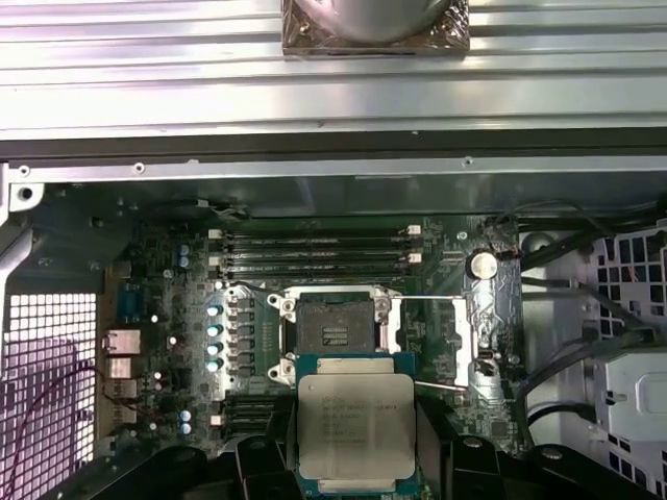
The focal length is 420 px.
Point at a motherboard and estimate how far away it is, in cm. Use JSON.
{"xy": [227, 302], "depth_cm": 31.8}
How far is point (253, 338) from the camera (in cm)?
31.5
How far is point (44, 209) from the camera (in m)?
0.193
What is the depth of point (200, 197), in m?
0.268
